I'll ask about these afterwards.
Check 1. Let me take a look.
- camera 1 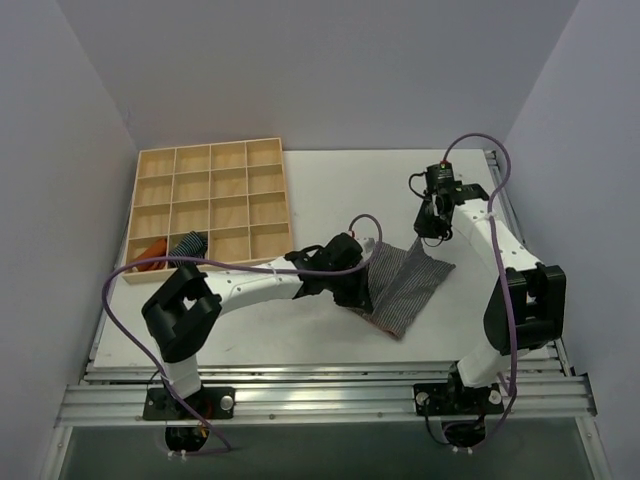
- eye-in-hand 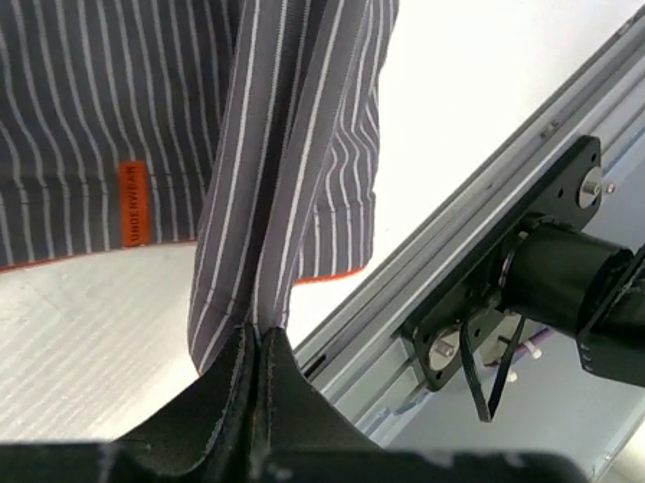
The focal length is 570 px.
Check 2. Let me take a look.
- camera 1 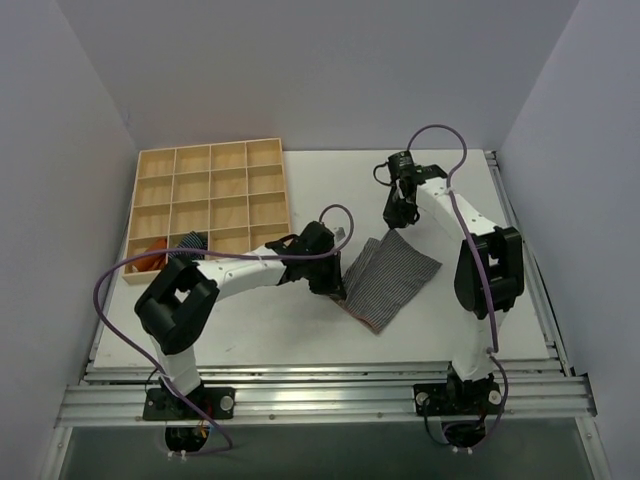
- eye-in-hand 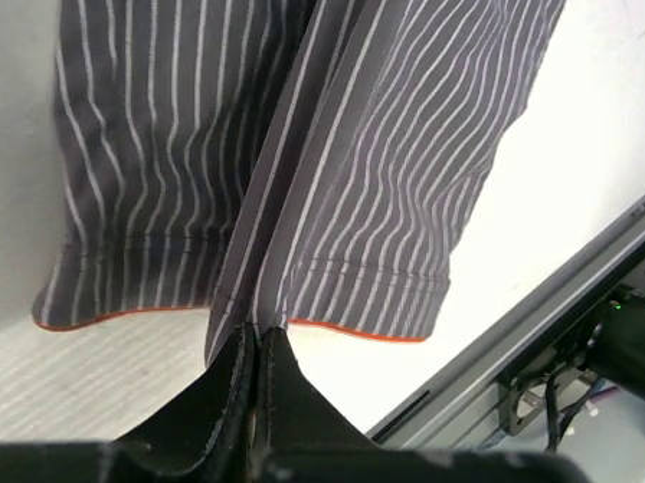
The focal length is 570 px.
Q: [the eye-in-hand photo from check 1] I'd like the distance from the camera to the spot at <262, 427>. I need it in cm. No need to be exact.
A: Roughly 8cm.
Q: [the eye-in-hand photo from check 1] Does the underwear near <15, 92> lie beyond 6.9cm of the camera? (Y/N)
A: Y.
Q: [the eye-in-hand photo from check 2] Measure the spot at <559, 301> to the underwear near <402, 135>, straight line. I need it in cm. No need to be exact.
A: Roughly 22cm.
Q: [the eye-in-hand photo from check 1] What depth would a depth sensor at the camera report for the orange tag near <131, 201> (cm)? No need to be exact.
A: Roughly 19cm.
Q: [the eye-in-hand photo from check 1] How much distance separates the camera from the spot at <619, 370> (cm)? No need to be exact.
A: Roughly 31cm.
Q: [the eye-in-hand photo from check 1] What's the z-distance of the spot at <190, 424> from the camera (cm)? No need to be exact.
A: Roughly 8cm.
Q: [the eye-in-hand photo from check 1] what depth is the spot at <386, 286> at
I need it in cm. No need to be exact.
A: Roughly 31cm.
